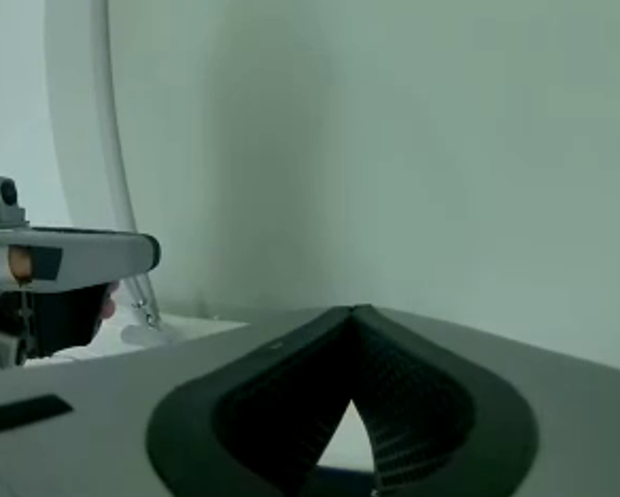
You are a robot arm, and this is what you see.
Would you say the point at (x=111, y=153) lies more than 2000 mm from where the camera is?
=> no
Where along the depth axis is the point at (x=111, y=73), counting from the camera? Tell me briefly.
=> Around 671 mm.
what is distance of the point at (x=251, y=285) to the camera
Tell me briefly.
=> I'd estimate 726 mm.
Is the point at (x=194, y=168) farther from the camera than the point at (x=500, y=153)?
=> yes
